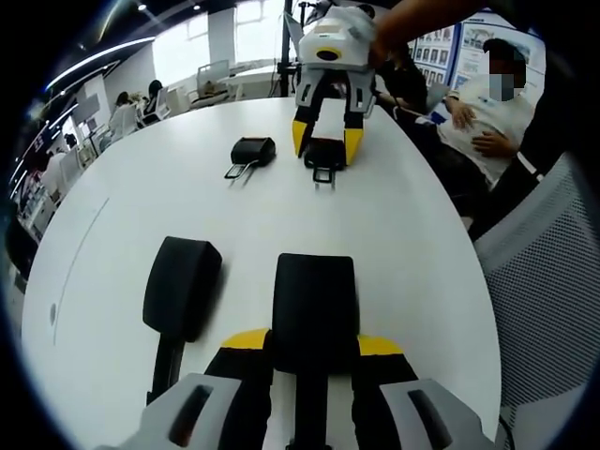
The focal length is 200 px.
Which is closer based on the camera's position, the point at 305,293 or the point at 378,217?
the point at 305,293

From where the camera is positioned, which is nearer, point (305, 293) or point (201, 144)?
point (305, 293)

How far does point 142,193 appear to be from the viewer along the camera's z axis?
8.31 inches

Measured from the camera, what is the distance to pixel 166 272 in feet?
0.38

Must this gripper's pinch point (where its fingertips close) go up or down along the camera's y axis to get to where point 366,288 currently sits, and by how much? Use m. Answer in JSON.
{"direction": "up", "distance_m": 0.022}

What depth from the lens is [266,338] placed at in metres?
0.09

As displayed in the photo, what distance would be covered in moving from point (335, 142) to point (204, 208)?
0.18 m

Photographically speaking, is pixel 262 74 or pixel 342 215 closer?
pixel 342 215

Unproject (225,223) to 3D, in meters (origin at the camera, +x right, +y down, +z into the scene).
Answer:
(-0.080, -0.017, 0.178)

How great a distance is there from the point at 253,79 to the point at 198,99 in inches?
35.47

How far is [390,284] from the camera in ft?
0.48

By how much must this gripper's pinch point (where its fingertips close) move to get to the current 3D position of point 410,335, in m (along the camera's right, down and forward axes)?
(0.071, 0.011, 0.006)

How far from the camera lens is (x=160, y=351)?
100 millimetres

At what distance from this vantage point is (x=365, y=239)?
0.17m

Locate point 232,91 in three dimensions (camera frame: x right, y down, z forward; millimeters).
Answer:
(-882, -1713, 1672)

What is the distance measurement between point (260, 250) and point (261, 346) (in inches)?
3.51

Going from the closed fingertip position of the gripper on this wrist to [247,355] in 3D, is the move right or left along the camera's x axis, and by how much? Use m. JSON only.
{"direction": "left", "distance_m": 0.032}

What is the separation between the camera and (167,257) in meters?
0.12

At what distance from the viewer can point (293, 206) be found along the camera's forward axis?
0.635 feet

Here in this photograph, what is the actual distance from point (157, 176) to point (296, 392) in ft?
1.09

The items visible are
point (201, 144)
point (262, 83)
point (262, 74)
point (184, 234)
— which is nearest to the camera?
point (184, 234)

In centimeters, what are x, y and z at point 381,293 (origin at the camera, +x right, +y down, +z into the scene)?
(5.5, 4.1, 14.2)

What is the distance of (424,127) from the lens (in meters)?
0.77

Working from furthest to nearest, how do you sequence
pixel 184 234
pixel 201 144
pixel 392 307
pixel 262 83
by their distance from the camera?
1. pixel 262 83
2. pixel 201 144
3. pixel 184 234
4. pixel 392 307

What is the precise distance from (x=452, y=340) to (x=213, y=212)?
25.3 centimetres

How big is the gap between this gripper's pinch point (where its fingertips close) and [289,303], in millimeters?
29

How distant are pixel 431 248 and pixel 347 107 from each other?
18.5 centimetres
